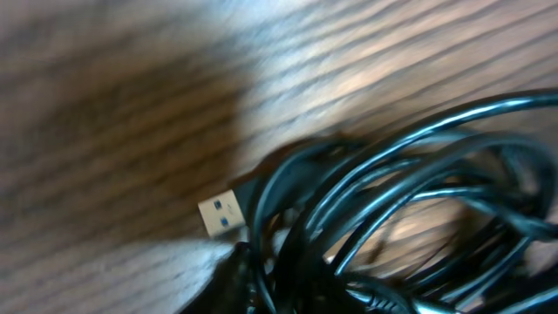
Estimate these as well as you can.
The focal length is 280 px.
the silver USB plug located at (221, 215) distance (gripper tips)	1 inch.
